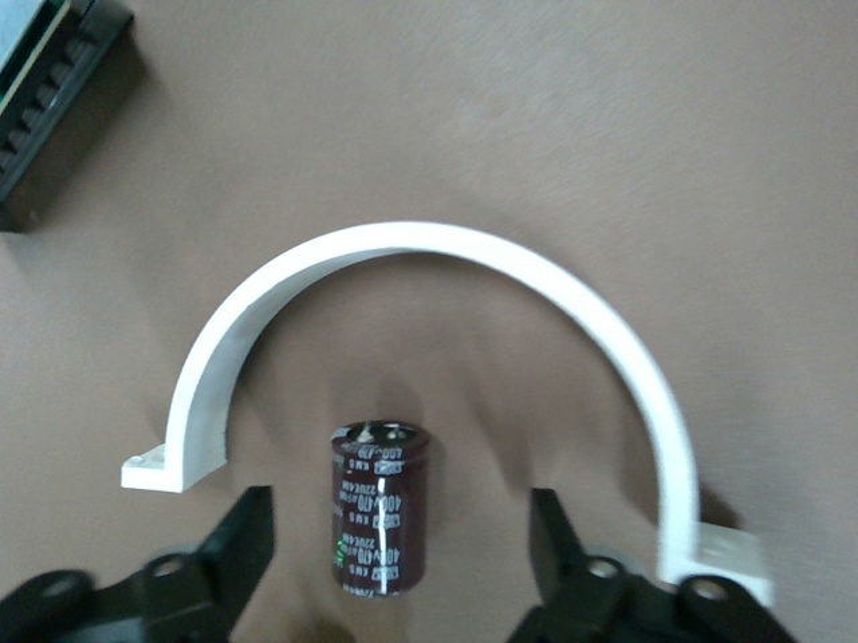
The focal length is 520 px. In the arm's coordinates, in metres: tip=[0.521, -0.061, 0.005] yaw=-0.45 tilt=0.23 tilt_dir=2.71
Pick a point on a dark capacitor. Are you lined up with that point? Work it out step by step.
Dark capacitor: pixel (381, 507)
Where the gripper would land: (400, 523)
Error right in the image ≈ -0.001 m
Error up in the image ≈ 0.013 m
Image right, in the arm's axes = (cos(yaw), sin(yaw)) = (cos(-0.45), sin(-0.45)) = (0.900, -0.435)
Image up, in the arm's axes = (-sin(yaw), cos(yaw)) = (0.435, 0.900)
Move = error right × image right + error up × image up = -0.001 × (0.900, -0.435) + 0.013 × (0.435, 0.900) = (0.005, 0.012) m
Target = tip + move = (0.521, -0.061) + (0.005, 0.012) = (0.526, -0.049) m
Distance to move = √(0.005² + 0.012²) = 0.013 m
Lined up (within 0.02 m)? 0.013 < 0.02, so yes
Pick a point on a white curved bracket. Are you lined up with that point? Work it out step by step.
White curved bracket: pixel (444, 239)
Where the gripper would land: (400, 523)
Error right in the image ≈ 0.018 m
Error up in the image ≈ 0.087 m
Image right, in the arm's axes = (cos(yaw), sin(yaw)) = (cos(-0.45), sin(-0.45)) = (0.900, -0.435)
Image up, in the arm's axes = (-sin(yaw), cos(yaw)) = (0.435, 0.900)
Move = error right × image right + error up × image up = 0.018 × (0.900, -0.435) + 0.087 × (0.435, 0.900) = (0.054, 0.070) m
Target = tip + move = (0.521, -0.061) + (0.054, 0.070) = (0.575, 0.009) m
Distance to move = √(0.054² + 0.070²) = 0.088 m
Lined up (within 0.02 m)? 0.088 ≥ 0.02, so no
